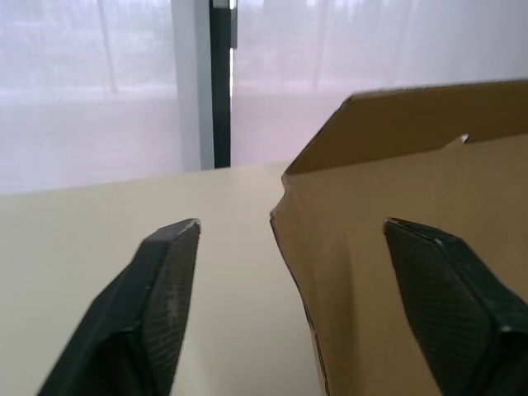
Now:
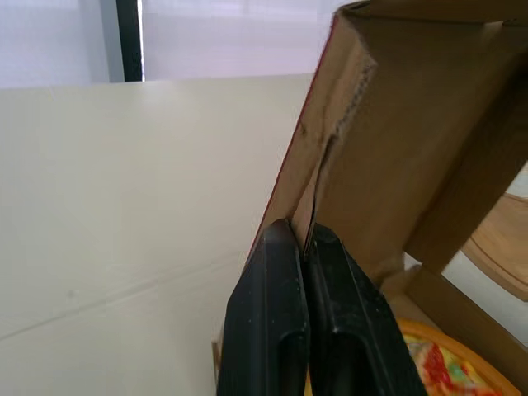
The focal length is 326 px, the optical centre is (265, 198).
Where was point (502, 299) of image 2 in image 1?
out of view
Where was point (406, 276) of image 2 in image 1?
out of view
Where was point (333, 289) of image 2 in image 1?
on the gripper
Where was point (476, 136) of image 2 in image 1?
out of view
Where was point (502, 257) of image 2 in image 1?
out of view
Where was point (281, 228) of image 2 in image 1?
on the gripper
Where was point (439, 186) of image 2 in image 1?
out of view
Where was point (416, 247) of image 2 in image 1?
out of view
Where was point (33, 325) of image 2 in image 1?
out of view
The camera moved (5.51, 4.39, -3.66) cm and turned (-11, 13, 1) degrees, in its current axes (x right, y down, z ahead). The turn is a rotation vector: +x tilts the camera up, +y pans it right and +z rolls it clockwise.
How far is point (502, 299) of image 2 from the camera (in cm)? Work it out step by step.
In image 1: out of view, so can't triangulate
Depth ≈ 30.2 cm
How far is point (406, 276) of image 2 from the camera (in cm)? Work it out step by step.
In image 1: out of view, so can't triangulate
Depth ≈ 27.9 cm
